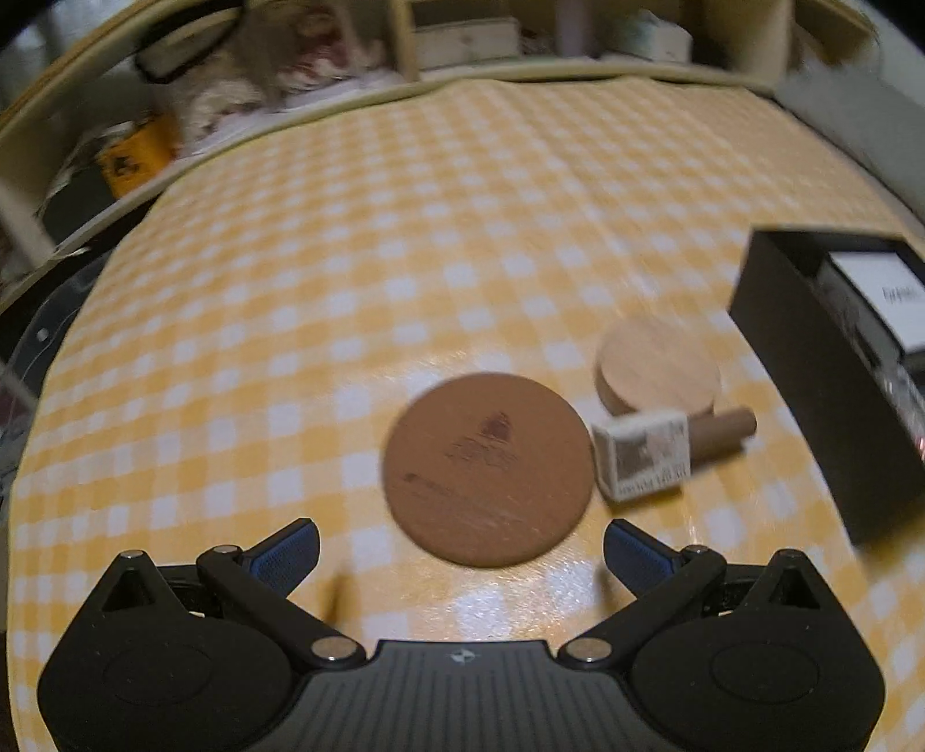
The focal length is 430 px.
need width of the brown round coaster at (486, 465)
I need it in inches. Leave out the unit.
3.7
I'd like to know which is nearer the camera: the thicker pale wooden disc at (653, 364) or the yellow checked cloth.
thicker pale wooden disc
